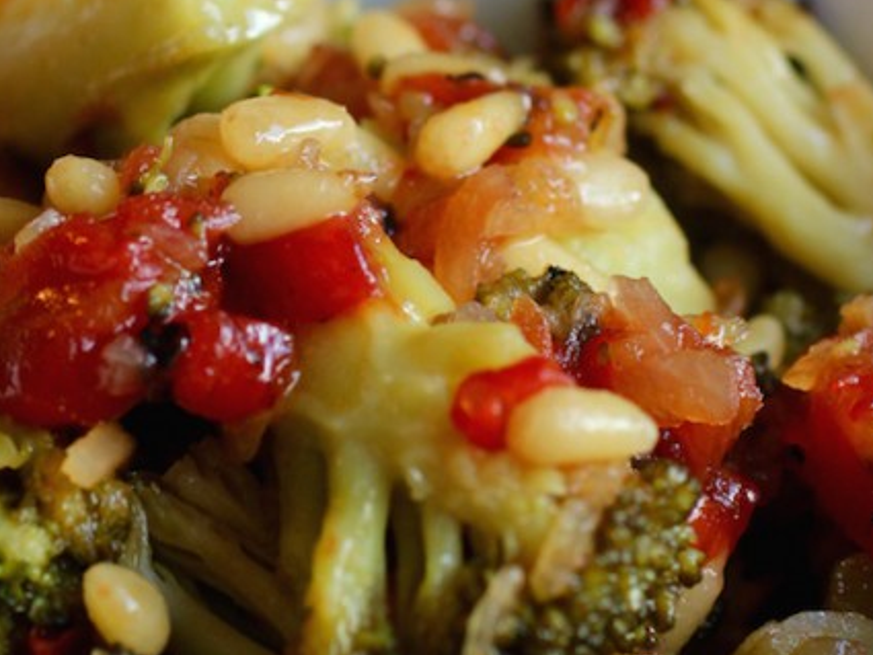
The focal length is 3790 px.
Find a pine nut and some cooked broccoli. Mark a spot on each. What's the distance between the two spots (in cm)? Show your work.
Pine nut: pixel (578, 428), depth ≈ 30.3 cm
Cooked broccoli: pixel (418, 532), depth ≈ 31.2 cm
Difference in the image plane ≈ 1.6 cm
Depth difference = 31.2 − 30.3 = 0.9 cm
Straight-line distance = √(difference in the image plane² + depth difference²) = √(1.6² + 0.9²) = 1.8 cm
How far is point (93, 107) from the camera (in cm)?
37.6
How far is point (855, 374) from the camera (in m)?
0.348
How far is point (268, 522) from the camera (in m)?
0.325
